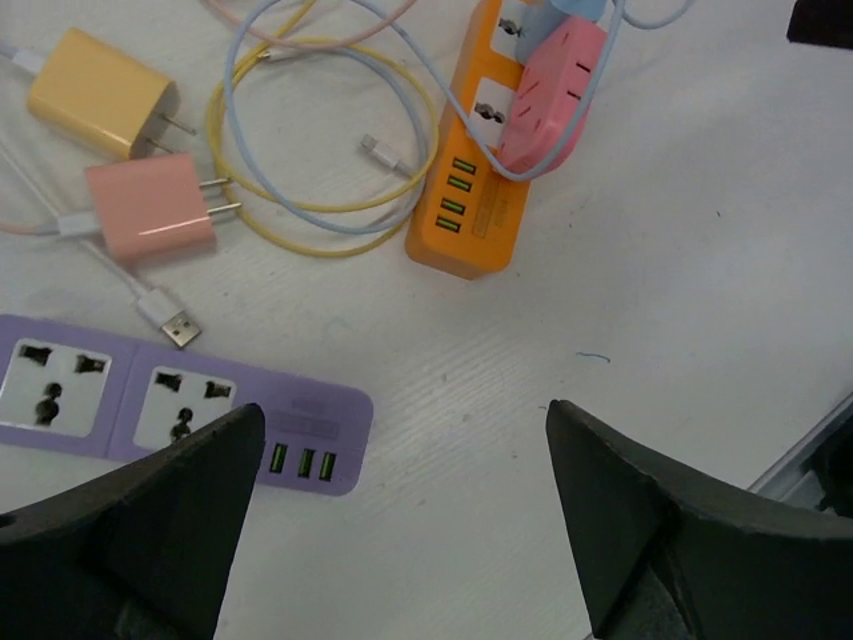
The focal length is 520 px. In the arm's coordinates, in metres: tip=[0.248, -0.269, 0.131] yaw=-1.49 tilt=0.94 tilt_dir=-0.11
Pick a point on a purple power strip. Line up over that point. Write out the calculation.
Purple power strip: pixel (317, 420)
Where the gripper would land: (362, 392)
Gap right in the picture ≈ -0.020 m
Gap up in the picture ≈ -0.012 m
Picture right, in the arm's axes = (cos(yaw), sin(yaw)) = (cos(-1.49), sin(-1.49)) = (0.081, -0.997)
Picture up, in the arm's axes = (-sin(yaw), cos(yaw)) = (0.997, 0.081)
Move = gap right × picture right + gap up × picture up = -0.020 × (0.081, -0.997) + (-0.012) × (0.997, 0.081) = (-0.014, 0.019) m
Goal = tip + move = (0.248, -0.269) + (-0.014, 0.019) = (0.234, -0.250) m
Length of the move = √((-0.014)² + 0.019²) = 0.024 m
Lined up to begin with (within 0.02 m)? 0.024 ≥ 0.02, so no
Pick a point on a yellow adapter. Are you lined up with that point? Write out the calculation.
Yellow adapter: pixel (93, 92)
Where the gripper would land: (362, 392)
Gap right in the picture ≈ -0.114 m
Gap up in the picture ≈ 0.125 m
Picture right, in the arm's axes = (cos(yaw), sin(yaw)) = (cos(-1.49), sin(-1.49)) = (0.081, -0.997)
Picture up, in the arm's axes = (-sin(yaw), cos(yaw)) = (0.997, 0.081)
Move = gap right × picture right + gap up × picture up = -0.114 × (0.081, -0.997) + 0.125 × (0.997, 0.081) = (0.115, 0.124) m
Goal = tip + move = (0.248, -0.269) + (0.115, 0.124) = (0.363, -0.145) m
Length of the move = √(0.115² + 0.124²) = 0.169 m
Lined up (within 0.02 m)? 0.169 ≥ 0.02, so no
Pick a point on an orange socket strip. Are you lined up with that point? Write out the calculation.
Orange socket strip: pixel (469, 212)
Where the gripper would land: (362, 392)
Gap right in the picture ≈ 0.051 m
Gap up in the picture ≈ 0.087 m
Picture right, in the arm's axes = (cos(yaw), sin(yaw)) = (cos(-1.49), sin(-1.49)) = (0.081, -0.997)
Picture up, in the arm's axes = (-sin(yaw), cos(yaw)) = (0.997, 0.081)
Move = gap right × picture right + gap up × picture up = 0.051 × (0.081, -0.997) + 0.087 × (0.997, 0.081) = (0.091, -0.044) m
Goal = tip + move = (0.248, -0.269) + (0.091, -0.044) = (0.339, -0.313) m
Length of the move = √(0.091² + (-0.044)²) = 0.101 m
Lined up (within 0.02 m)? 0.101 ≥ 0.02, so no
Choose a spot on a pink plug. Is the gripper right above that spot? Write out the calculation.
Pink plug: pixel (557, 72)
Where the gripper would land: (362, 392)
Gap right in the picture ≈ 0.072 m
Gap up in the picture ≈ 0.134 m
Picture right, in the arm's axes = (cos(yaw), sin(yaw)) = (cos(-1.49), sin(-1.49)) = (0.081, -0.997)
Picture up, in the arm's axes = (-sin(yaw), cos(yaw)) = (0.997, 0.081)
Move = gap right × picture right + gap up × picture up = 0.072 × (0.081, -0.997) + 0.134 × (0.997, 0.081) = (0.139, -0.061) m
Goal = tip + move = (0.248, -0.269) + (0.139, -0.061) = (0.387, -0.330) m
Length of the move = √(0.139² + (-0.061)²) = 0.152 m
Lined up (within 0.02 m)? 0.152 ≥ 0.02, so no
